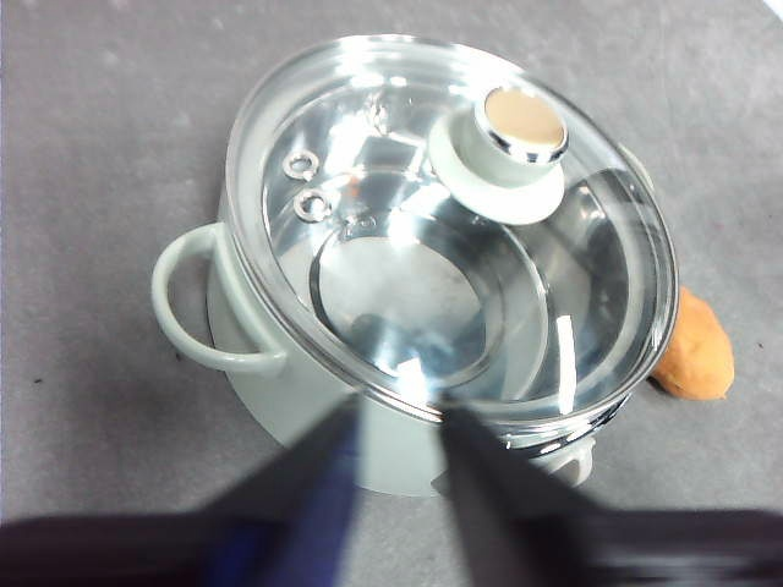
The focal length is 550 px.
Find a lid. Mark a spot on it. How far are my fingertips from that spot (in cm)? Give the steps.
Where the fingertips would meet: at (400, 406), depth ~ 13.3 cm
Lid: at (453, 234), depth ~ 40.5 cm
Forward = object depth - fingertip depth = 40.5 - 13.3 = 27.2 cm
Right of the fingertips ~ 3.8 cm
Down from the fingertips ~ -7.1 cm
Total distance = sqrt(forward**2 + right**2 + down**2) = sqrt(27.2**2 + 3.8**2 + (-7.1)**2) = 28.4 cm
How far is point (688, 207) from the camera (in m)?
0.569
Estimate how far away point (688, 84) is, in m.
0.690
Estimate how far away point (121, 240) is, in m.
0.369
